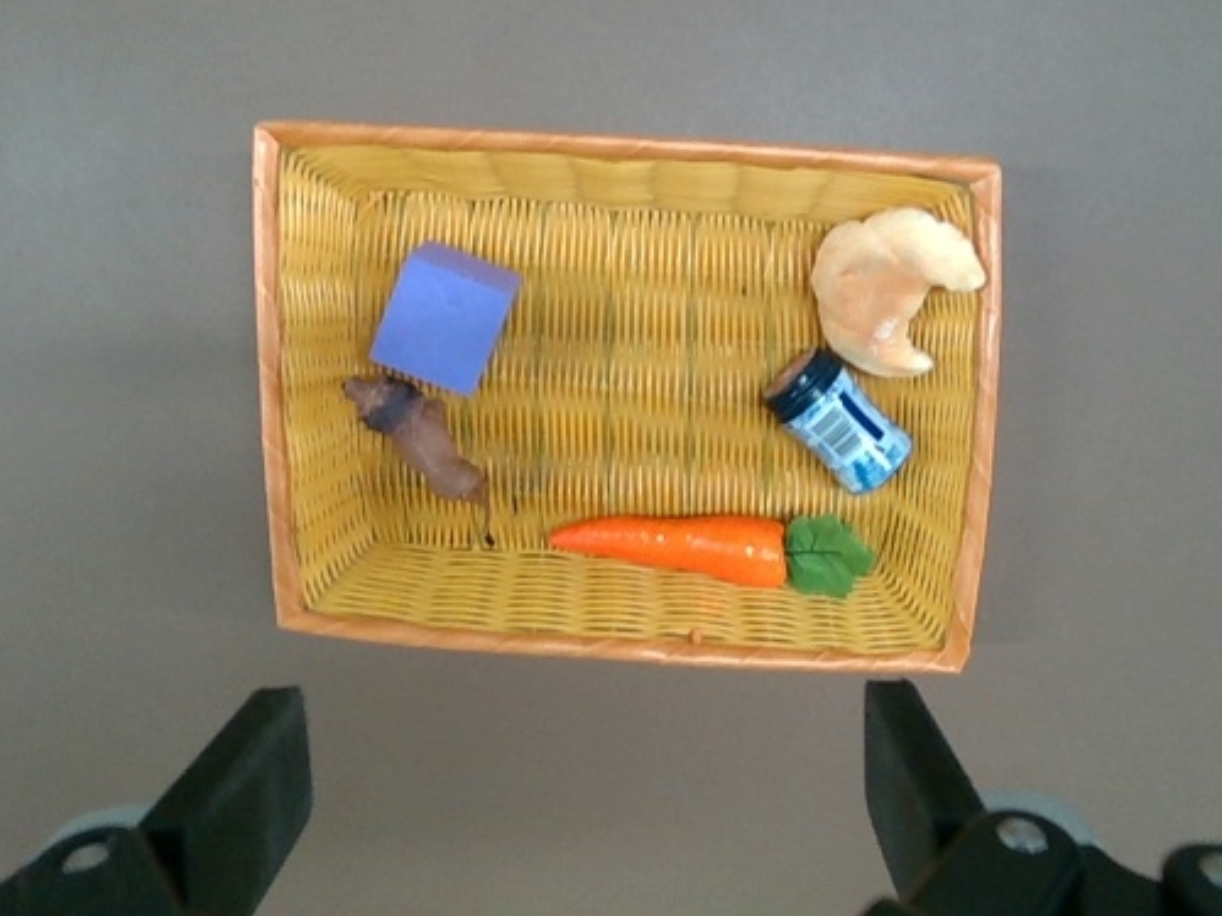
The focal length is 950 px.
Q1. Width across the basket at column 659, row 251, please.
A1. 15.5 inches wide.

